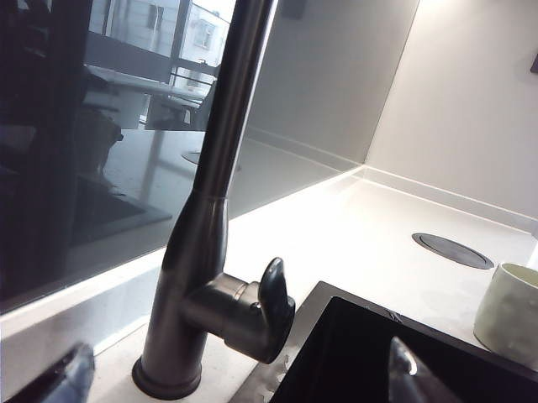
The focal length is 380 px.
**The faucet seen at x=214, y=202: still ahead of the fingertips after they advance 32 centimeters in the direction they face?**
Nope.

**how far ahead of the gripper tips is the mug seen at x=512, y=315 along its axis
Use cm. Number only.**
25.2

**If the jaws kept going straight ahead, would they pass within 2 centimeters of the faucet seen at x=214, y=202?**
Nope.

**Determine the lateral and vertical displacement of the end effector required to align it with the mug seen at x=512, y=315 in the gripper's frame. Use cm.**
right 27.1, then down 23.9

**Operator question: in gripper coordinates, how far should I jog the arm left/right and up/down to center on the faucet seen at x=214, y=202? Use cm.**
left 3.0, then down 3.6

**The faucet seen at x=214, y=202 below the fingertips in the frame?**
Nope.

